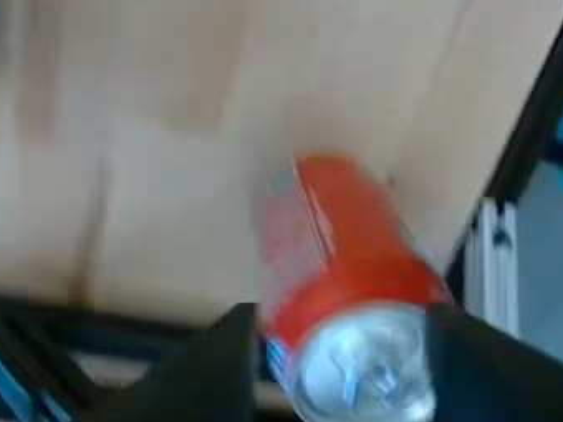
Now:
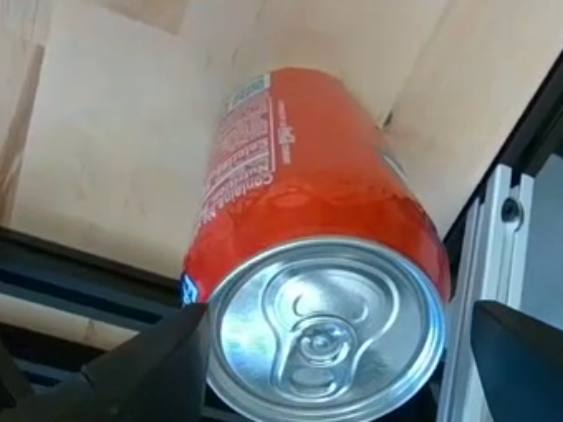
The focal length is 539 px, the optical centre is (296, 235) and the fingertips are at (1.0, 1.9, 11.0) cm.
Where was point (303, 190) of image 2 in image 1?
[345, 270]
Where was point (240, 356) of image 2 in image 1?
[321, 396]
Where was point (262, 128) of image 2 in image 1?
[303, 216]
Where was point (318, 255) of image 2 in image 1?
[362, 317]
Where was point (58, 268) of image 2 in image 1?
[147, 338]
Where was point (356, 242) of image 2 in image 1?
[385, 302]
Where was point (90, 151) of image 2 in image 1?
[158, 237]
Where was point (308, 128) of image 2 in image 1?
[338, 214]
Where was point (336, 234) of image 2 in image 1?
[371, 299]
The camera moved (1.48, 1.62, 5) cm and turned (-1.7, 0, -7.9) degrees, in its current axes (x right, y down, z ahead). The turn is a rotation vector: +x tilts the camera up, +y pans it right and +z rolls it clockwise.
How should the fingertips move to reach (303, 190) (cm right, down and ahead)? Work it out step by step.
In image 1: (345, 270)
Lens distortion: small
Corrected for the turn = (345, 270) rotated by (1.7, 0, 7.9) degrees = (341, 260)
Parallax in y = 260 - 190 = 70 px
Pixels from centre = 260 - 235 = 25 px
Depth = (focal length × move down - pixels from centre × move ahead) / parallax = (539 × 1.62 - 25 × 5) / 70 = (873.18 - 125) / 70 = 748.18 / 70 = 10.7 cm
Right of the camera = (x - centre x) × depth / focal length = (303 - 296) × 10.7 / 539 = 0.1 cm
Down from the camera = (y - centre y) × depth / focal length = (190 - 235) × 10.7 / 539 = -0.9 cm
Offset = (right, down, depth) - fingertips = (0.1, -0.9, 10.7) - (1.0, 1.9, 11.0) = (-0.9, -2.8, -0.3) cm
Would closing now pinch that exact spot? no
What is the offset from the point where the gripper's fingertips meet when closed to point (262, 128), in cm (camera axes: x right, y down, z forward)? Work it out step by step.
In image 1: (303, 216)
Lens distortion: small
Corrected for the turn = (303, 216) rotated by (1.7, 0, 7.9) degrees = (307, 201)
Parallax in y = 201 - 128 = 73 px
Pixels from centre = 201 - 235 = -34 px
Depth = (focal length × move down - pixels from centre × move ahead) / parallax = (539 × 1.62 - (-34) × 5) / 73 = (873.18 - (-170)) / 73 = 1043.18 / 73 = 14.3 cm
Right of the camera = (x - centre x) × depth / focal length = (262 - 296) × 14.3 / 539 = -0.9 cm
Down from the camera = (y - centre y) × depth / focal length = (128 - 235) × 14.3 / 539 = -2.8 cm
Offset = (right, down, depth) - fingertips = (-0.9, -2.8, 14.3) - (1.0, 1.9, 11.0) = (-1.9, -4.7, 3.3) cm
Would closing now pinch that exact spot? no
